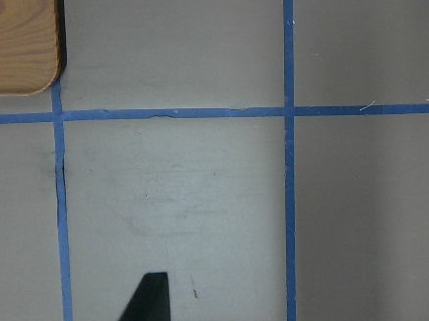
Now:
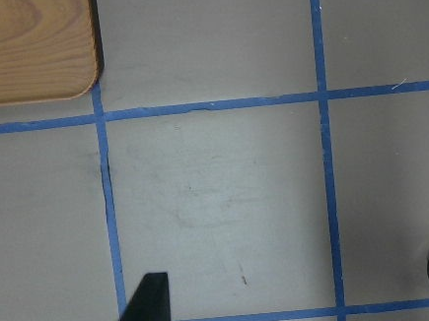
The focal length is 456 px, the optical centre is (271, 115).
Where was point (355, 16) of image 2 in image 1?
[328, 33]
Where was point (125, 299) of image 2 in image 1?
[72, 305]
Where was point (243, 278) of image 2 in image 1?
[194, 291]
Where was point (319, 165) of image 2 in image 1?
[280, 182]
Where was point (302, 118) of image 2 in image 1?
[267, 133]
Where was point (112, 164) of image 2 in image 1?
[68, 166]
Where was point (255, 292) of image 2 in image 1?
[206, 307]
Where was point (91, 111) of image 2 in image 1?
[49, 109]
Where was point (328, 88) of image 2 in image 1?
[296, 104]
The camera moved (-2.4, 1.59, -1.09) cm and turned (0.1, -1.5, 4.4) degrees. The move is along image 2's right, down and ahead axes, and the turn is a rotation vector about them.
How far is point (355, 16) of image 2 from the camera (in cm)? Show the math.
Match in image 1: (328, 33)
Lens distortion: small
Without the rotation = (328, 33) rotated by (-0.1, 1.5, -4.4) degrees = (334, 29)
Parallax in x = 334 − 355 = -21 px
Pixels from centre = 334 − 271 = 63 px
Depth = (focal length × move right − pixels from centre × move ahead) / parallax = (456 × (-2.4) − 63 × (-1.09)) / (-21) = (-1094.4 − (-68.67)) / (-21) = -1025.73 / (-21) = 48.8 cm
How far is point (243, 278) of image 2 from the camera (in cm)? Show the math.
Match in image 1: (194, 291)
Lens distortion: small
Without the rotation = (194, 291) rotated by (-0.1, 1.5, -4.4) degrees = (220, 296)
Parallax in x = 220 − 243 = -23 px
Pixels from centre = 220 − 271 = -51 px
Depth = (focal length × move right − pixels from centre × move ahead) / parallax = (456 × (-2.4) − (-51) × (-1.09)) / (-23) = (-1094.4 − 55.59) / (-23) = -1149.99 / (-23) = 50.0 cm
